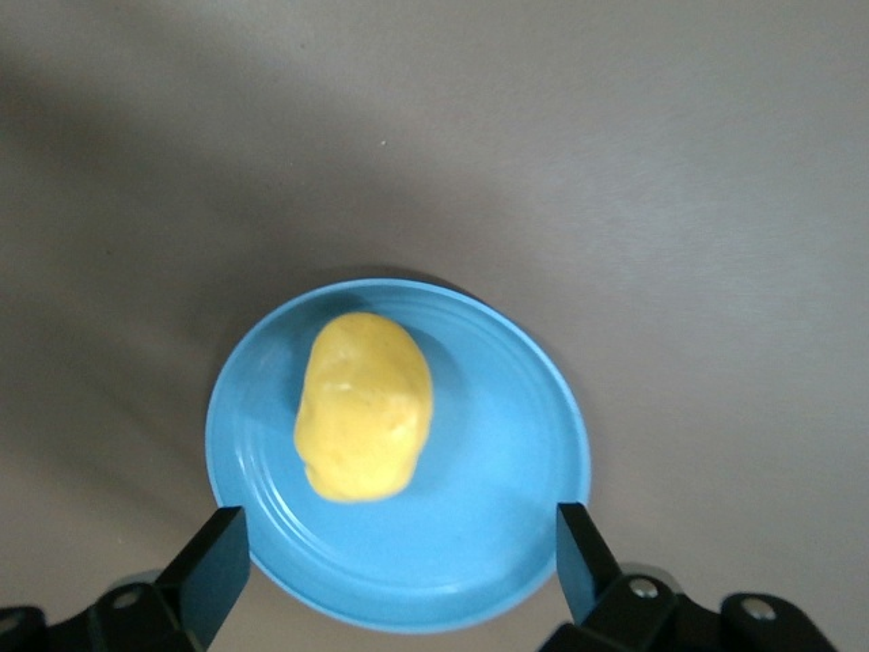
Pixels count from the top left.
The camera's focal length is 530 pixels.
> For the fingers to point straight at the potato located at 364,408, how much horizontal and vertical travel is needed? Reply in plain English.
You'd go 20 millimetres left and 18 millimetres up.
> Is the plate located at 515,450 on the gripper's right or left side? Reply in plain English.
Right, as far as I can tell.
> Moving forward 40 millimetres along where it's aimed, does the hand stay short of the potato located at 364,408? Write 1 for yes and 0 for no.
1
